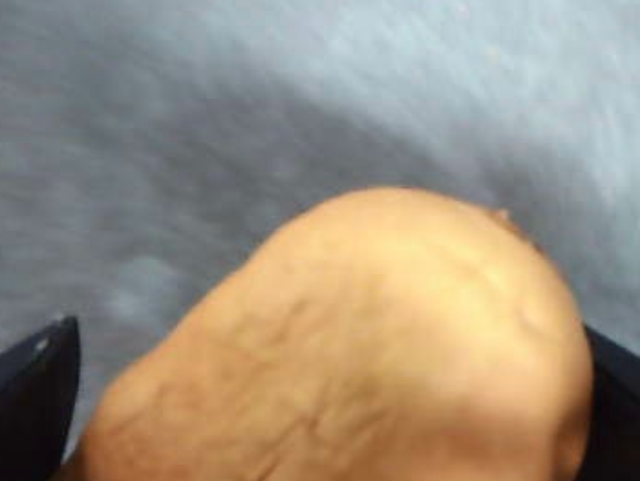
### I need the actual distance from point 238,366 to point 158,94, not the on-screen one. Give it in cm. Format: JSON
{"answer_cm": 10.7}

### Tell me the distance from the viewpoint to point 48,275. Give it in cm. Format: JSON
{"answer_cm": 19.4}

### Depth reading at point 589,19? Give it in cm. Format: JSON
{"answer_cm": 17.2}

